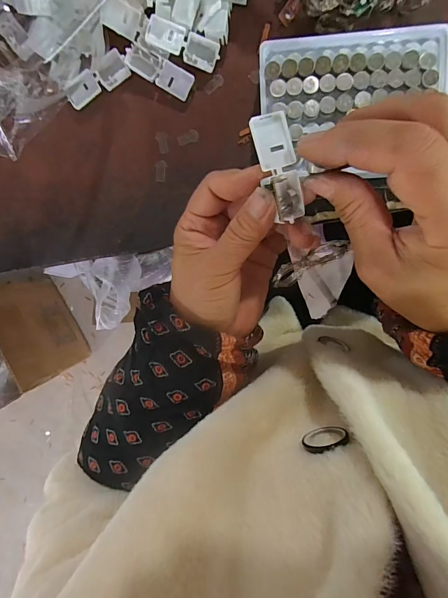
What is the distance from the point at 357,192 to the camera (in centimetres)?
16.1

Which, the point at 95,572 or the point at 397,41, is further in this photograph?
the point at 397,41

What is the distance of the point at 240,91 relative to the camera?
27.6 centimetres

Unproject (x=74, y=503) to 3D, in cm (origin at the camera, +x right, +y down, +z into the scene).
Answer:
(-11.2, 15.3, 25.4)

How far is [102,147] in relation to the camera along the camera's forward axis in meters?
0.294

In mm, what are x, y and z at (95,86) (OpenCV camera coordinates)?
(-106, -175, 280)

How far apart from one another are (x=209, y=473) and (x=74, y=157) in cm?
27.4

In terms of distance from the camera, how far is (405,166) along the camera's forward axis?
0.121 metres

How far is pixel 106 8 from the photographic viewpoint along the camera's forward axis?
0.255 metres

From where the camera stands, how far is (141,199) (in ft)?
0.975

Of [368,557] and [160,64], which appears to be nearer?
[368,557]

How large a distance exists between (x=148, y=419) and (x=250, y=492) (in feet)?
0.313

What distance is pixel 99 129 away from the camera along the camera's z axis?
293 mm

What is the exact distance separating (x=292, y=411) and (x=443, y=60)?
263 mm

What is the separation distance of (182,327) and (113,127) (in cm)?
19.5

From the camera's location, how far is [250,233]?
19.2cm

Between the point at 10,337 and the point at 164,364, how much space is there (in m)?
0.730

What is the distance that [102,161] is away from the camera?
0.296m

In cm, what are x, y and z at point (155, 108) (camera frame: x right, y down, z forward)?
(-5.8, -16.1, 28.6)

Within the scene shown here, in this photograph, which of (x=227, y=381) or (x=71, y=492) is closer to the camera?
(x=227, y=381)

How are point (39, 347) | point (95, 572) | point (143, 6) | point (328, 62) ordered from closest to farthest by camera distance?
1. point (95, 572)
2. point (328, 62)
3. point (143, 6)
4. point (39, 347)

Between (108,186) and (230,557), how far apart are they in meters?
0.282

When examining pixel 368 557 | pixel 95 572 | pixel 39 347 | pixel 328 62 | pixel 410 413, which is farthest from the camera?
pixel 39 347
